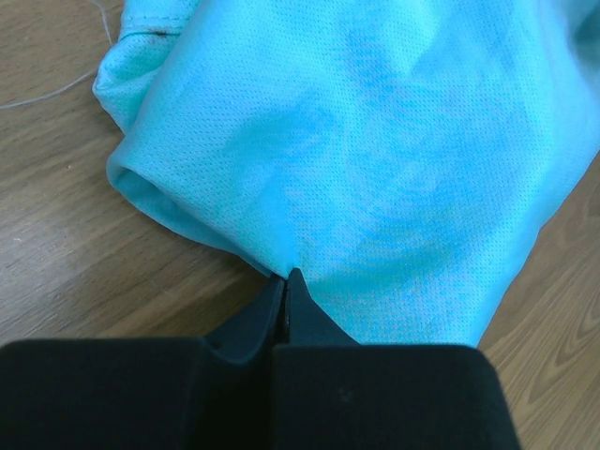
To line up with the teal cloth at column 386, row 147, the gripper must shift right.
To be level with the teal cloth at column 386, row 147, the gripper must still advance 3.6 centimeters.
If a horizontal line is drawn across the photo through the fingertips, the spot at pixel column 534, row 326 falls below it.
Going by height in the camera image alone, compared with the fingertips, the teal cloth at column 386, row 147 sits higher.
